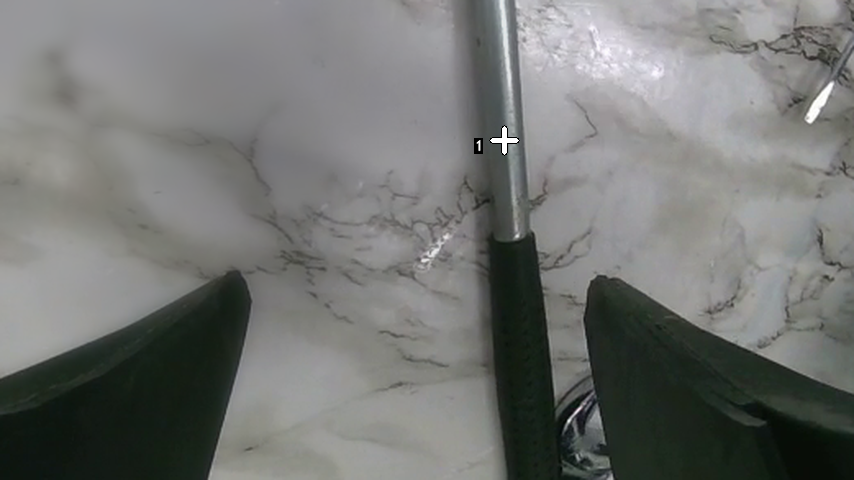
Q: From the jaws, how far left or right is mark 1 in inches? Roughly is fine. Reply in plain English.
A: Something like 1 inch right.
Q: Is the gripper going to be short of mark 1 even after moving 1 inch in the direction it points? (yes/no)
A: yes
